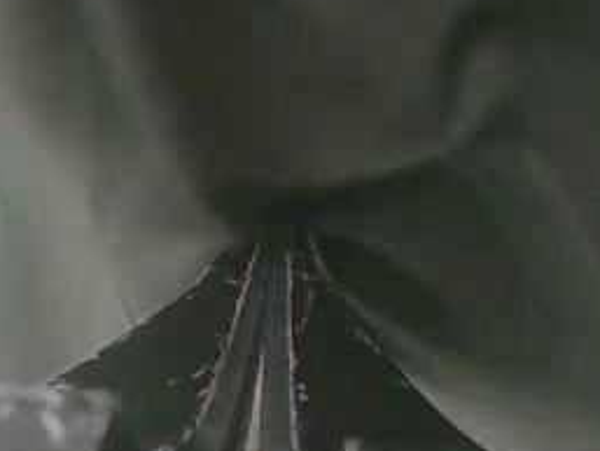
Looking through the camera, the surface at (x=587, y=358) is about 5.5 inches away.
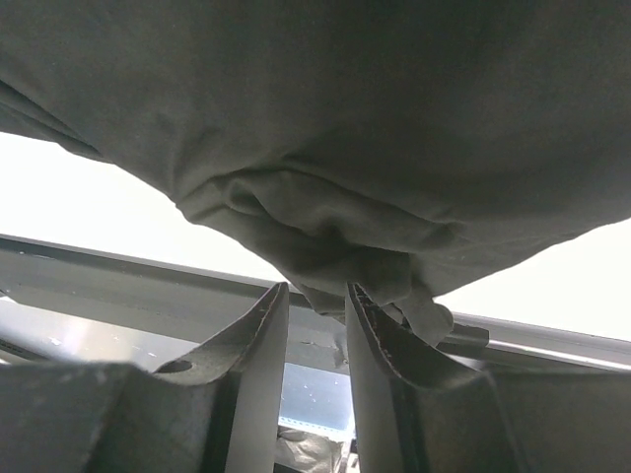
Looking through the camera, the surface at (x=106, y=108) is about 5.7 inches away.
